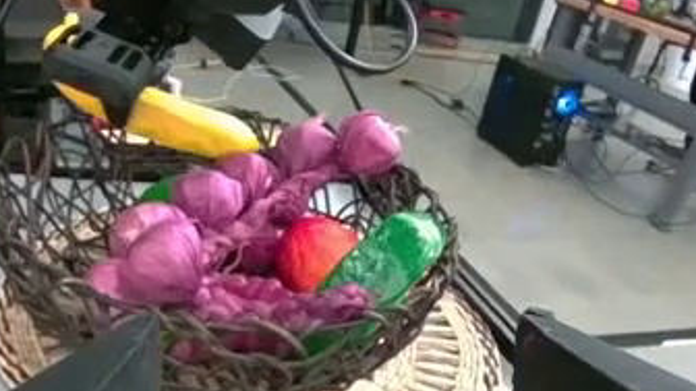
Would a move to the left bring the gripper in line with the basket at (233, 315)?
Yes.

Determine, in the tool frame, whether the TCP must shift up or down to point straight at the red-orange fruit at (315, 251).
Down.

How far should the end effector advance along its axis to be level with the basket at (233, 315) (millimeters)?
217 mm.

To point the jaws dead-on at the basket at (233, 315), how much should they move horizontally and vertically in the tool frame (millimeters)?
Left 39 mm, down 105 mm.

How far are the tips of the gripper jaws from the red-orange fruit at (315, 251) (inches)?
15.0 in.

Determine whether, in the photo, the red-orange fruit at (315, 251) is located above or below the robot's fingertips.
Above.

